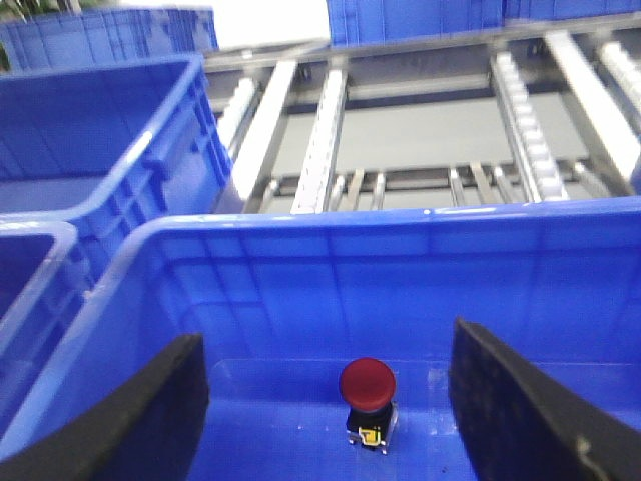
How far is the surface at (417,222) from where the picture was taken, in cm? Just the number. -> 32.8
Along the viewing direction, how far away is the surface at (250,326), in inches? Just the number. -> 16.6
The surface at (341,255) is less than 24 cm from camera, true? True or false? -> false
